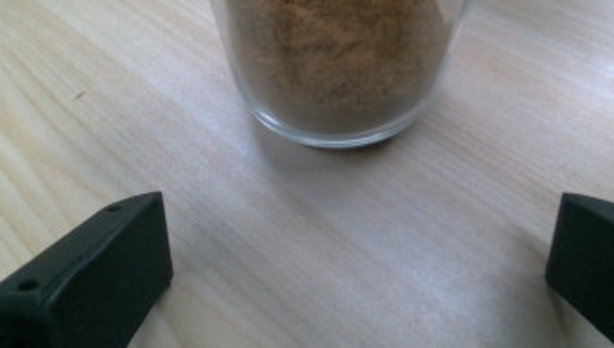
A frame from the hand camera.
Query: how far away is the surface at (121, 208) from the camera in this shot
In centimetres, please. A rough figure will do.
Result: It's 8 cm away.
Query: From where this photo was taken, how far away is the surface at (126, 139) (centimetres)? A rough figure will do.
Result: 15 cm, roughly.
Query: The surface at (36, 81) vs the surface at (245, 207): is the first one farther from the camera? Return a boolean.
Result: true
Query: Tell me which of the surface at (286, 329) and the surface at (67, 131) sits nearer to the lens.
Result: The surface at (286, 329), by the look of it.
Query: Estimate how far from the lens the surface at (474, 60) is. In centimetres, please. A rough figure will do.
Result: Close to 16 cm.
